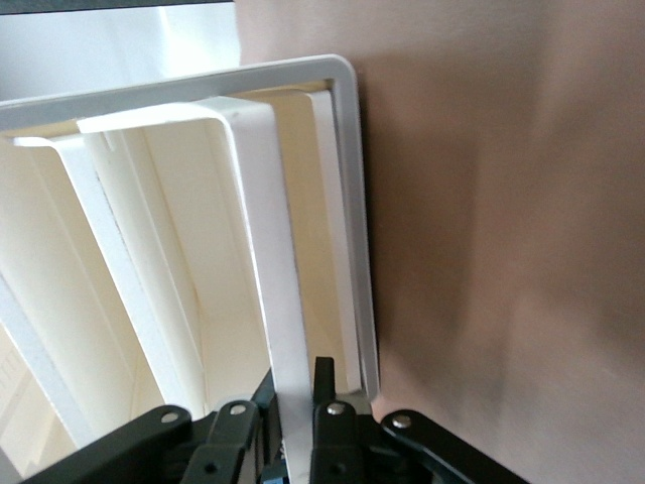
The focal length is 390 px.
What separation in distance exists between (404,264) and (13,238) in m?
0.235

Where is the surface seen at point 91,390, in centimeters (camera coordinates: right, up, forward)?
(-17.4, -10.7, 28.7)

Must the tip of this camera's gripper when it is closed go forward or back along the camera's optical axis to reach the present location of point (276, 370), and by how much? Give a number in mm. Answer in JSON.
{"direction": "back", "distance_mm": 34}

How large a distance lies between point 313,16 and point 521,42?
0.215 m

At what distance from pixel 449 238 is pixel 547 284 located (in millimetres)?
58

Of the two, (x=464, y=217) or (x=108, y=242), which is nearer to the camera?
(x=464, y=217)

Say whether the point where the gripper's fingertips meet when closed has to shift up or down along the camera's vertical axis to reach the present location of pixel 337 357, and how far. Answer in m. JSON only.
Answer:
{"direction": "down", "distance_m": 0.035}

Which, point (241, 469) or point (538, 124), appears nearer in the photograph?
point (241, 469)

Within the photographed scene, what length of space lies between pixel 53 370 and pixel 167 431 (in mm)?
205

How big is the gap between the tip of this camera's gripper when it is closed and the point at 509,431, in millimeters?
99

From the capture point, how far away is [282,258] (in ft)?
0.387

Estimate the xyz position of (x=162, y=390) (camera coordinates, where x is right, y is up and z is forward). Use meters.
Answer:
(-0.106, -0.094, 0.252)

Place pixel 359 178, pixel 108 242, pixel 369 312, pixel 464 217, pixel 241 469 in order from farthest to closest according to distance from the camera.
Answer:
pixel 369 312
pixel 359 178
pixel 108 242
pixel 464 217
pixel 241 469

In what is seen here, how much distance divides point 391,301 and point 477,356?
0.092 m

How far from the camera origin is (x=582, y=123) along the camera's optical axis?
113 mm

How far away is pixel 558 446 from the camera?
151mm

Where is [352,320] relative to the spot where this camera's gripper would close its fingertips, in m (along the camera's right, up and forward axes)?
(0.031, 0.004, 0.145)

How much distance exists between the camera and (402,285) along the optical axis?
0.255 metres

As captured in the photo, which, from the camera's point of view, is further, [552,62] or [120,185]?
[120,185]

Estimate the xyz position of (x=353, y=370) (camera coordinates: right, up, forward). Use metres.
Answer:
(0.023, -0.105, 0.332)

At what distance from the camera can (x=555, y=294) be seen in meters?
0.136

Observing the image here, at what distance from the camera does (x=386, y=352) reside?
311 millimetres

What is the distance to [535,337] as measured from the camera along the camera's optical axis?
0.492ft

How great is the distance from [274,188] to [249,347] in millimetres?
341

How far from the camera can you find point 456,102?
0.164 m

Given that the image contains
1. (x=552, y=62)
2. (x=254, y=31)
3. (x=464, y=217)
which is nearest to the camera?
(x=552, y=62)

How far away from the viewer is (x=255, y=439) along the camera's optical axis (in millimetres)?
105
